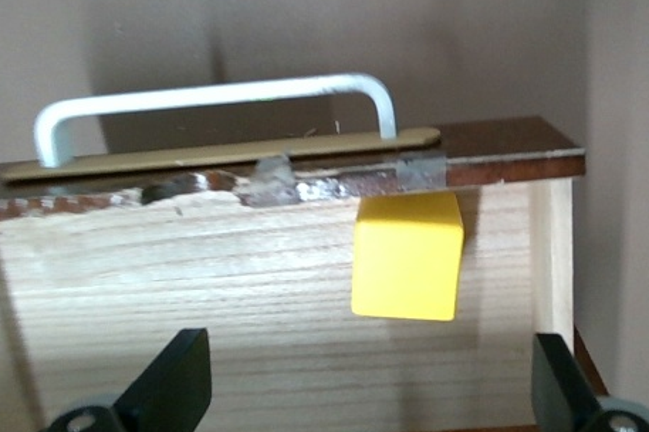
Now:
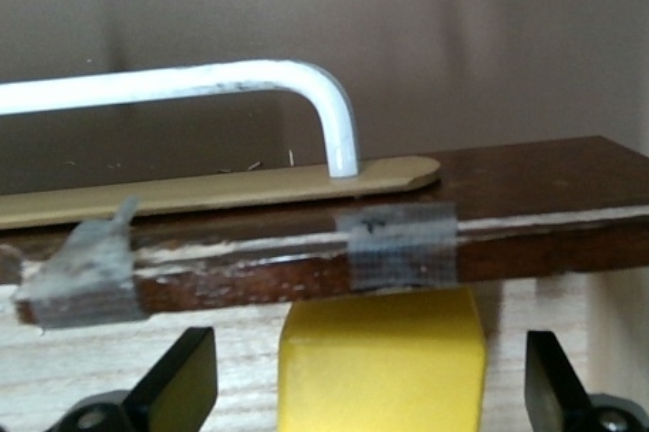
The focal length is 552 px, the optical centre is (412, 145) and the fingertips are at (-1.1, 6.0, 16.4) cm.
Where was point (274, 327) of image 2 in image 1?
[342, 228]
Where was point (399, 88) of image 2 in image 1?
[415, 77]
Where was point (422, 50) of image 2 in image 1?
[430, 50]
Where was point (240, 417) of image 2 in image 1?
[319, 283]
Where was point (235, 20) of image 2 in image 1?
[298, 28]
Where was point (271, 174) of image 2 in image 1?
[347, 137]
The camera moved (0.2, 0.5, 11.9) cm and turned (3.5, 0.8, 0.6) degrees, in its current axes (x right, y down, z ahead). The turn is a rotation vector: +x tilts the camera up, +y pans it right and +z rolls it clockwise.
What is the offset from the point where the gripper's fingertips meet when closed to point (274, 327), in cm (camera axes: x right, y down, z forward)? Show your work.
Same point in image 1: (342, 228)
Lens distortion: small
With the camera's turn undone = (342, 228) rotated by (-3.5, -0.8, -0.6) degrees = (334, 264)
Disparity in y = 264 - 327 = -63 px
Pixels from centre = 264 - 145 = 119 px
Depth = (focal length * move down - pixels from centre * move ahead) / disparity = (552 * 0.5 - 119 * 11.9) / (-63) = (276 - 1416.1) / (-63) = -1140.1 / (-63) = 18.1 cm
Right of the camera = (x - centre x) * depth / focal length = (274 - 412) * 18.1 / 552 = -4.5 cm
Down from the camera = (y - centre y) * depth / focal length = (327 - 145) * 18.1 / 552 = 6.0 cm
Offset = (right, down, depth) - fingertips = (-4.5, 6.0, 18.1) - (-1.1, 6.0, 16.4) = (-3.4, 0.0, 1.7) cm
Between the fingers? no
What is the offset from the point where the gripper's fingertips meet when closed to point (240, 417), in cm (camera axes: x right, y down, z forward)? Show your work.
Same point in image 1: (319, 283)
Lens distortion: small
With the camera's turn undone = (319, 283) rotated by (-3.5, -0.8, -0.6) degrees = (311, 321)
Disparity in y = 321 - 417 = -96 px
Pixels from centre = 321 - 145 = 176 px
Depth = (focal length * move down - pixels from centre * move ahead) / disparity = (552 * 0.5 - 176 * 11.9) / (-96) = (276 - 2094.4) / (-96) = -1818.4 / (-96) = 18.9 cm
Right of the camera = (x - centre x) * depth / focal length = (240 - 412) * 18.9 / 552 = -5.9 cm
Down from the camera = (y - centre y) * depth / focal length = (417 - 145) * 18.9 / 552 = 9.3 cm
Offset = (right, down, depth) - fingertips = (-5.9, 9.3, 18.9) - (-1.1, 6.0, 16.4) = (-4.8, 3.3, 2.5) cm
Between the fingers? no
